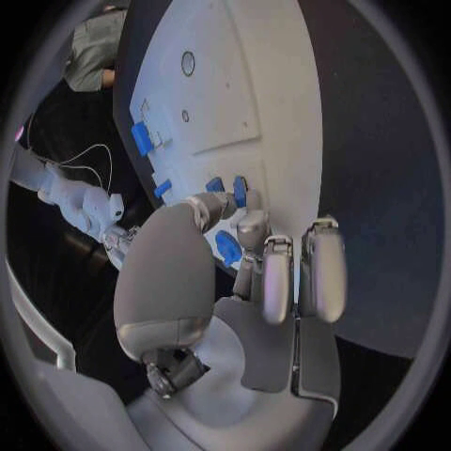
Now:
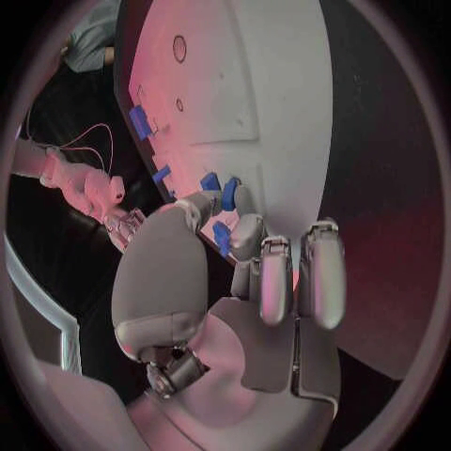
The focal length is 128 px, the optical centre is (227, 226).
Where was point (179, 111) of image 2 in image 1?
[185, 122]
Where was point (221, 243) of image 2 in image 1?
[224, 253]
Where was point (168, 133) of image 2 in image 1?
[171, 147]
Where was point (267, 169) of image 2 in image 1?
[270, 165]
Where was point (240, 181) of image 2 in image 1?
[245, 180]
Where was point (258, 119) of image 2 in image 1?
[261, 120]
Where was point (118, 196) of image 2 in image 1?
[118, 213]
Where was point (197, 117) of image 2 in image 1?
[203, 125]
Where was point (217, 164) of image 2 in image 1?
[221, 169]
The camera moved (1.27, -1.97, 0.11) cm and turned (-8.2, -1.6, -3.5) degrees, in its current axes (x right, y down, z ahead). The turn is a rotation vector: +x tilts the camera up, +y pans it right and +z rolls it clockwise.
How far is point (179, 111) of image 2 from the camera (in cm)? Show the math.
Match in image 1: (185, 122)
Lens distortion: too large to triangulate
Depth by eye ≈ 11.8 cm
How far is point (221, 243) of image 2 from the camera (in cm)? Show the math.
Match in image 1: (224, 253)
Lens distortion: too large to triangulate
Depth by eye ≈ 23.9 cm
